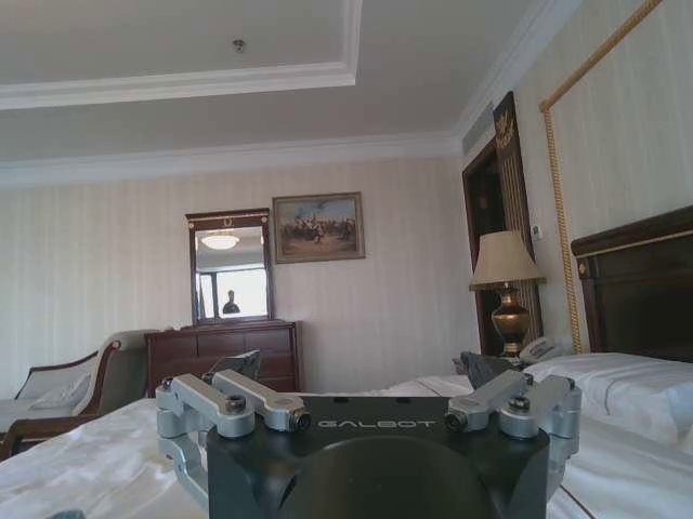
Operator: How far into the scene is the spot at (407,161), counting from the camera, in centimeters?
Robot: Approximately 392.8 centimeters
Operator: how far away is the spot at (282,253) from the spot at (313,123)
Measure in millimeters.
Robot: Approximately 1155 millimeters
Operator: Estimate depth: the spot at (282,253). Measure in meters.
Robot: Approximately 3.812 meters
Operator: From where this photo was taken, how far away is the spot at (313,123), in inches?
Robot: Approximately 140.0 inches
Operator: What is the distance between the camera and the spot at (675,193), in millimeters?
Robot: Approximately 1499 millimeters
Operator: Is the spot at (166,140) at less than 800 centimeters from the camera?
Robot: Yes
